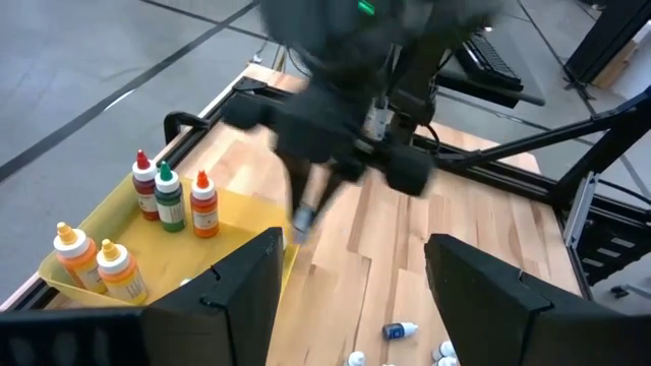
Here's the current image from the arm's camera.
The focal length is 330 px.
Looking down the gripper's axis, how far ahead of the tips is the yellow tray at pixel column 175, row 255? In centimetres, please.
Estimated 29.4 cm.
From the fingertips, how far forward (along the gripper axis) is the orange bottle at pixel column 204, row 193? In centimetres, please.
About 29.3 cm, forward only.
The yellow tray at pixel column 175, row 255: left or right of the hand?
For the yellow tray at pixel column 175, row 255, it's left.
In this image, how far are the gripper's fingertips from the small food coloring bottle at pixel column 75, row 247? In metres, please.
0.345 m away.
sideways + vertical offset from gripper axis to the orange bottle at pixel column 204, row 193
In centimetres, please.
Move the gripper 16.8 cm left and 9.6 cm down.
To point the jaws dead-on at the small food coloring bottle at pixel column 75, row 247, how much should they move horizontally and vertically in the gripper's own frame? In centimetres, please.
Shift 26.5 cm left and 11.5 cm down.
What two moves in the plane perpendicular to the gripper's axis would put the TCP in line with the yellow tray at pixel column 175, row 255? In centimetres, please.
The in-plane displacement from the gripper axis to the yellow tray at pixel column 175, row 255 amounts to 22.2 cm left and 18.9 cm down.
